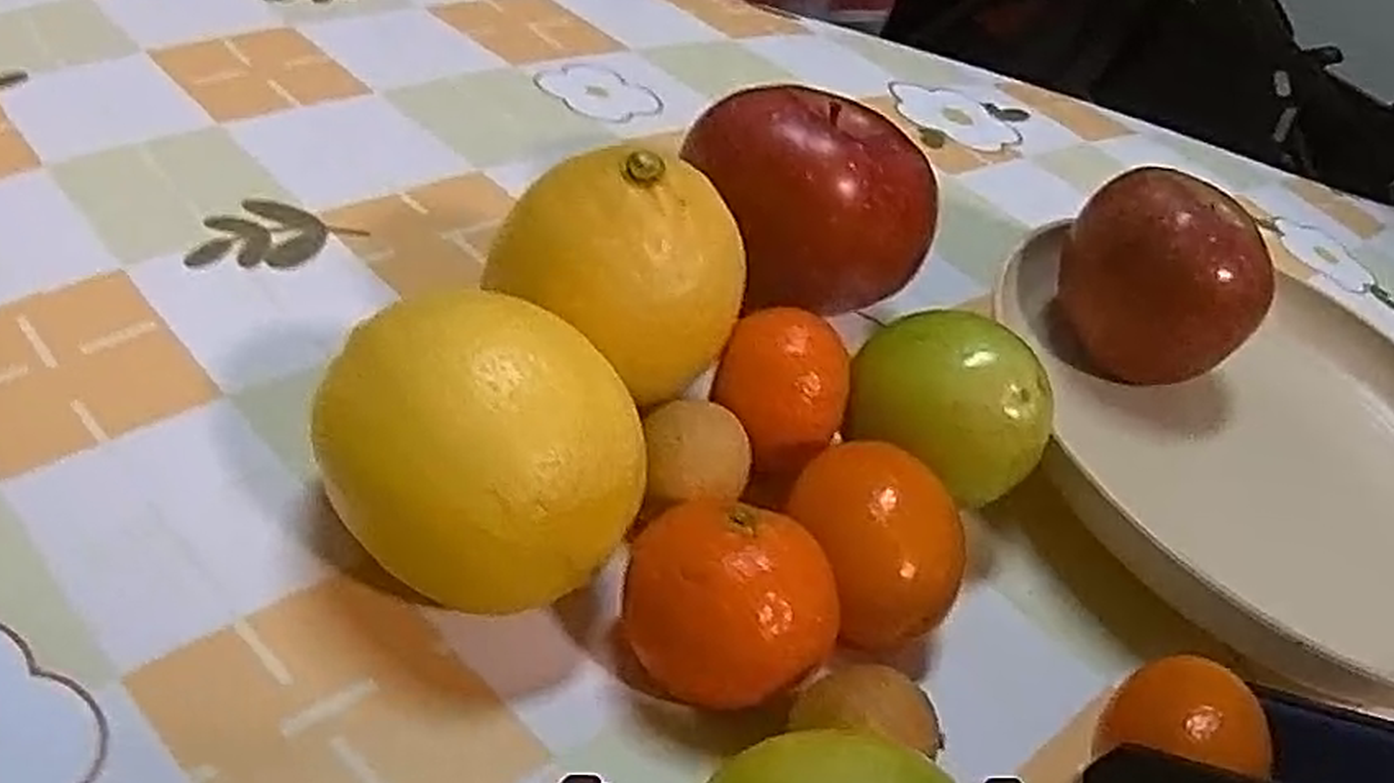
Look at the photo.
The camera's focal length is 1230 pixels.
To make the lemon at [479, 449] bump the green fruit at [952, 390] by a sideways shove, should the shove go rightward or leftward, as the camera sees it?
rightward
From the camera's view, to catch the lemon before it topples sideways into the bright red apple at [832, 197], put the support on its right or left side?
right
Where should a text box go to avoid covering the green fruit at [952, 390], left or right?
left
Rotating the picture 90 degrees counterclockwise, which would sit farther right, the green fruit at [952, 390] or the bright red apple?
the green fruit
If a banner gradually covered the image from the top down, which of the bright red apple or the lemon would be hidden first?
the bright red apple
